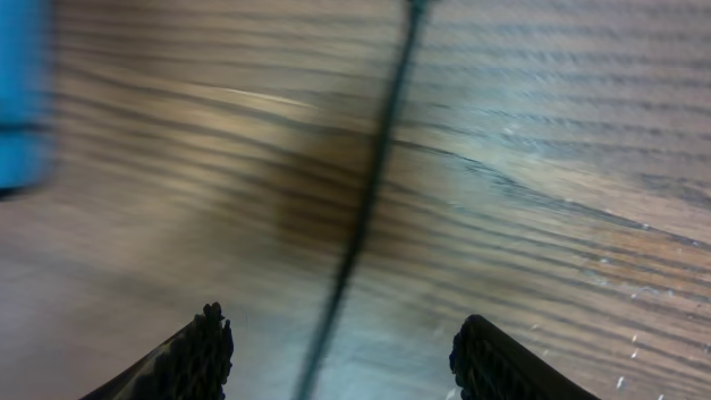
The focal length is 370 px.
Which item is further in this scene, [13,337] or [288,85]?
[13,337]

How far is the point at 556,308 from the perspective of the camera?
0.122 m

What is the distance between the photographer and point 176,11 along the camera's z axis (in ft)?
0.418

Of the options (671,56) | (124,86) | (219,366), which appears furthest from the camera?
(124,86)

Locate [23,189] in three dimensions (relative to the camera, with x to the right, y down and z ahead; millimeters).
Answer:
(-130, -4, 141)

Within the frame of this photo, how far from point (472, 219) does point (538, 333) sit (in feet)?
0.146

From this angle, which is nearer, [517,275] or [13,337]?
[517,275]

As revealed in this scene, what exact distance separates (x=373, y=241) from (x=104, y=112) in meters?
0.110

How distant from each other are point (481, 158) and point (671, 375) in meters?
0.093

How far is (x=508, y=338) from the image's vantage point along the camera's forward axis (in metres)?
0.078

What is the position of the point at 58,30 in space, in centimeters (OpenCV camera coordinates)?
(-11.0, -6.3, 13.3)

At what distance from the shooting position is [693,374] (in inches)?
4.66

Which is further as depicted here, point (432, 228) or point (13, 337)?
point (13, 337)

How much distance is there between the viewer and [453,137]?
0.120 metres

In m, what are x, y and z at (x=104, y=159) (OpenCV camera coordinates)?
(-0.094, -0.015, 0.136)

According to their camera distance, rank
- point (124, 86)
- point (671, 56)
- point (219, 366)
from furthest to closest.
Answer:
1. point (124, 86)
2. point (671, 56)
3. point (219, 366)

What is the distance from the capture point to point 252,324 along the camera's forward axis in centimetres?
13.5

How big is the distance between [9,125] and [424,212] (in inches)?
6.13

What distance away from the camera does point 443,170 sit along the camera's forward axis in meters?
0.122

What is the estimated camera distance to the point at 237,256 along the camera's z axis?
0.436ft

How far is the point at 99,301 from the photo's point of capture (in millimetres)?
142

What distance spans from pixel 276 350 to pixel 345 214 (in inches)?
2.25

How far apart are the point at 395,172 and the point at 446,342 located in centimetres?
6.1
